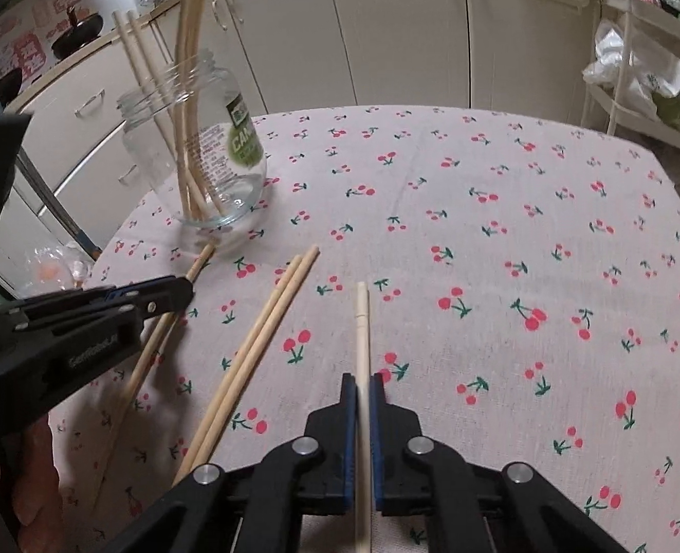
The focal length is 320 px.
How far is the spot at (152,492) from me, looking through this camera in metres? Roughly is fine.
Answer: 0.11 m
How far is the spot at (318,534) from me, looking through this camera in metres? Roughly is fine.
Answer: 0.09 m
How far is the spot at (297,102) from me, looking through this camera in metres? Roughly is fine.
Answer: 1.04 m
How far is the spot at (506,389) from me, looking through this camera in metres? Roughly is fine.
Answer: 0.11 m
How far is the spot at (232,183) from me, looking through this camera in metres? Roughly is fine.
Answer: 0.19 m
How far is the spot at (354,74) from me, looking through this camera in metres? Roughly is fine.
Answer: 0.88 m
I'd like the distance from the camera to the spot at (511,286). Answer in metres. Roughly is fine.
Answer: 0.14 m
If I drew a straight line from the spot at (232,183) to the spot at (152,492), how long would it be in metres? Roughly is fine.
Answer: 0.19 m
